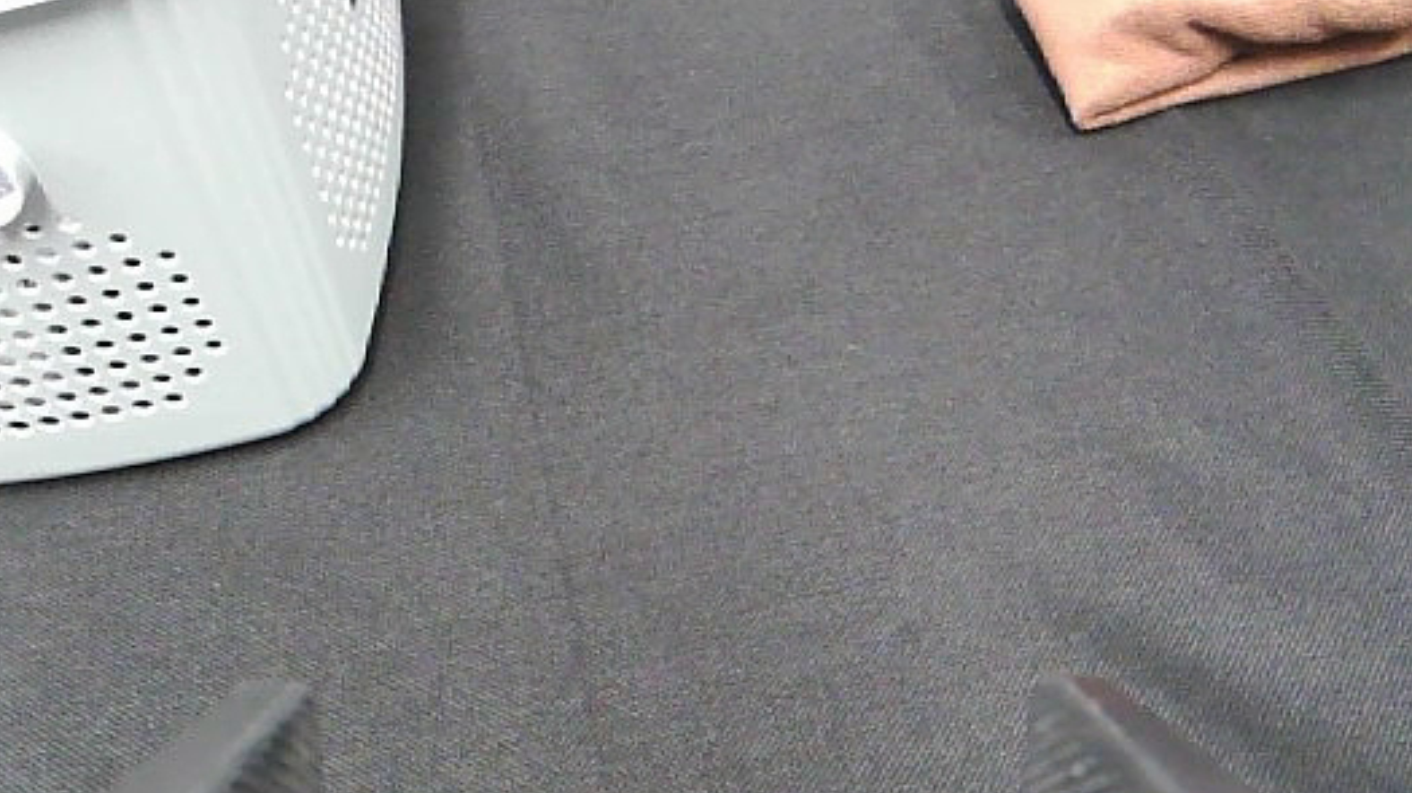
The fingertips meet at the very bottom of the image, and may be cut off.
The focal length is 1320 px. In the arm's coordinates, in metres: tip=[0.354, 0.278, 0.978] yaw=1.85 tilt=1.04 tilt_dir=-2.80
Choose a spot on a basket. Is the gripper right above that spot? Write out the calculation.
Basket: pixel (111, 243)
Spot straight below the gripper: below the picture
Offset right in the picture ≈ -0.168 m
Offset up in the picture ≈ 0.226 m
Picture right, in the arm's axes = (cos(yaw), sin(yaw)) = (cos(1.85), sin(1.85)) = (-0.276, 0.961)
Picture up, in the arm's axes = (-sin(yaw), cos(yaw)) = (-0.961, -0.276)
Move = offset right * picture right + offset up * picture up = -0.168 * (-0.276, 0.961) + 0.226 * (-0.961, -0.276) = (-0.171, -0.224) m
New position = tip + move = (0.354, 0.278) + (-0.171, -0.224) = (0.183, 0.054) m
Distance to move = sqrt((-0.171)^2 + (-0.224)^2) = 0.282 m
Lined up (within 0.02 m)? 0.282 >= 0.02, so no
